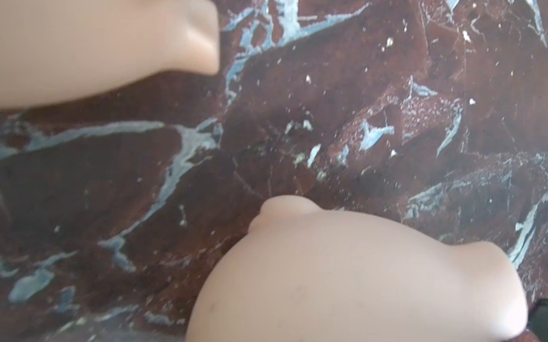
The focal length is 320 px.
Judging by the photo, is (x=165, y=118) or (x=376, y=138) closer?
(x=165, y=118)

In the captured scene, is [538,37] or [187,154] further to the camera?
[538,37]

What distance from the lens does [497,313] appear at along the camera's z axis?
7.5cm

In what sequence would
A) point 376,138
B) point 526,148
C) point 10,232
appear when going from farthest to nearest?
point 526,148 → point 376,138 → point 10,232

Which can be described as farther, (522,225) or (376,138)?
(522,225)

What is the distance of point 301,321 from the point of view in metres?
0.075

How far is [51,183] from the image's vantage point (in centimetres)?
13.2

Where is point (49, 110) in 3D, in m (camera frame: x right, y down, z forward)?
(-0.078, -0.020, 0.132)

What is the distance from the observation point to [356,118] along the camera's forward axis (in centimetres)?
17.0

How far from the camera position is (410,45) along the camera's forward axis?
180mm

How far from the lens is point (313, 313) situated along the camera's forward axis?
0.075m

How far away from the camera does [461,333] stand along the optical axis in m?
0.073

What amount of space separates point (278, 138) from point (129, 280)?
3.28 inches

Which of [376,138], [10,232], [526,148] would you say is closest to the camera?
[10,232]

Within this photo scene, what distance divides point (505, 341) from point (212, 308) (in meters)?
0.080

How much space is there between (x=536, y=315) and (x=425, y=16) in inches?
6.41

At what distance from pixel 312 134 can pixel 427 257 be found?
92 millimetres

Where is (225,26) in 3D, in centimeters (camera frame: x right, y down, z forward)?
(-2.0, -6.0, 14.9)

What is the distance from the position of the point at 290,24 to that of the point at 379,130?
70 millimetres

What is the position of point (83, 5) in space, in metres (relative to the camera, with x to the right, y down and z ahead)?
(-0.032, -0.027, 0.063)

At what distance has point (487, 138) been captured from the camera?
0.666ft

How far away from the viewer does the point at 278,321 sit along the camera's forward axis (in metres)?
0.076

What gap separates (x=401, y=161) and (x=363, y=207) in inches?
1.42
